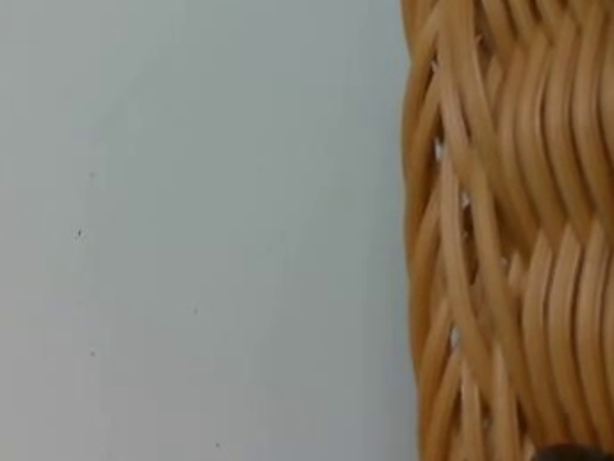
What's the camera depth reading for the spot at column 63, row 404? A rough figure will do.
Answer: 27 cm
Give me the range from the camera to the spot at column 197, row 438. A rough figure will do.
Answer: 29 cm
In this picture, how far from the camera is the spot at column 211, row 224? A rough figure will do.
Answer: 31 cm
i need the depth for the spot at column 136, row 45
A rough figure will do.
Answer: 30 cm
